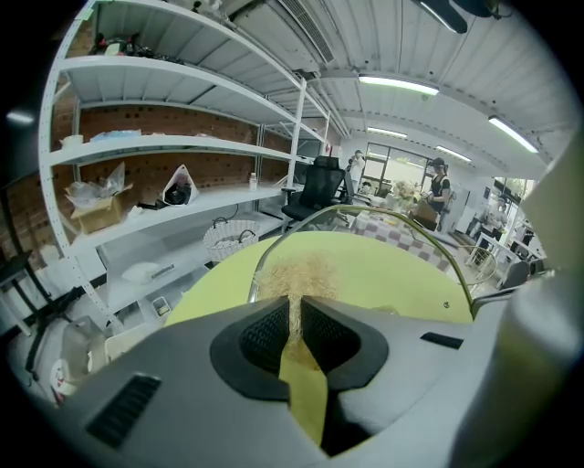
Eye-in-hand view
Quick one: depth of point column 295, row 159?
approx. 1597 mm
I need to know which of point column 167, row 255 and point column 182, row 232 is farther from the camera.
point column 182, row 232
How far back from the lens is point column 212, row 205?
approx. 873 mm
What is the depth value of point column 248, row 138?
approx. 1630 mm
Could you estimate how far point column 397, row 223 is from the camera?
approx. 823 mm
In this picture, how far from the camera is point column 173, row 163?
approx. 987 mm
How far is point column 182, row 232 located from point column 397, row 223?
approx. 1909 mm
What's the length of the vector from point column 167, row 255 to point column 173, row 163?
approx. 850 mm
